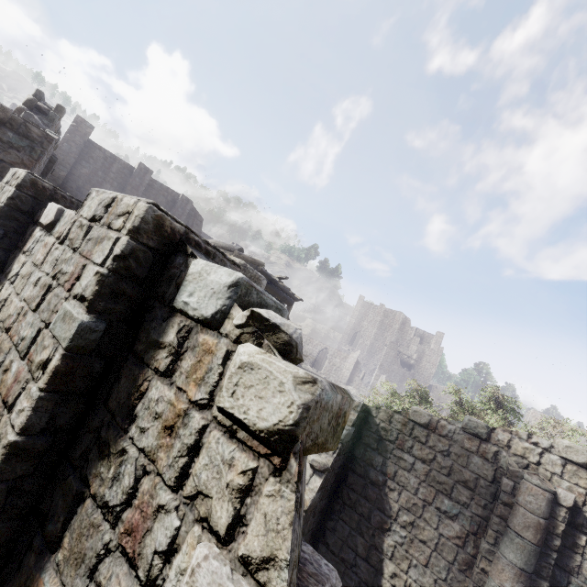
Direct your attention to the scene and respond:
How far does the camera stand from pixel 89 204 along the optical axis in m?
3.03

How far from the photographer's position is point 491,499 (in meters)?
7.96

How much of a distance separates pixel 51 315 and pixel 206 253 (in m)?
1.42

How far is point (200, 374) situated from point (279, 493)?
91 cm

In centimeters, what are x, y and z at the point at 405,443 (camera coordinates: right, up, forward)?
(357, -477, 934)

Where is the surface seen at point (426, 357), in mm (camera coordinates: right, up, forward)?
(28603, -13662, 62906)

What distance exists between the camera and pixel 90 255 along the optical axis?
102 inches

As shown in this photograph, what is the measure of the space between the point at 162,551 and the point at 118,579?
38 cm

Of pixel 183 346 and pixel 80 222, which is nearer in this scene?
pixel 183 346

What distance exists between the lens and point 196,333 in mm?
2193

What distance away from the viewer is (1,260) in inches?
194

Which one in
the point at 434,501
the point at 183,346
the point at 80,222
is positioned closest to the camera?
the point at 183,346

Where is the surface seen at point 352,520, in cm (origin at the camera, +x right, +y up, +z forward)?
(187, -717, 927)

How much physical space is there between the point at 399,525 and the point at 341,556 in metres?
2.12

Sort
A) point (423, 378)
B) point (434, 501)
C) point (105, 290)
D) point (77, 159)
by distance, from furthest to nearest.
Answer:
1. point (423, 378)
2. point (77, 159)
3. point (434, 501)
4. point (105, 290)

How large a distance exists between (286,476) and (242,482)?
0.28 meters

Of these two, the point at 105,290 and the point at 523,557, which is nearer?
the point at 105,290

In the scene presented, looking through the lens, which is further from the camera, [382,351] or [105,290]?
[382,351]

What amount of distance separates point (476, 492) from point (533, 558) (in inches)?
60.8

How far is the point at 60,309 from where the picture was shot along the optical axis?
244cm

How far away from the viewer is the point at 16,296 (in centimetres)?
414

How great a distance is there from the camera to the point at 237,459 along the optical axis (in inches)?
66.2

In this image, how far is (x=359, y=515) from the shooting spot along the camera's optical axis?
30.3 feet
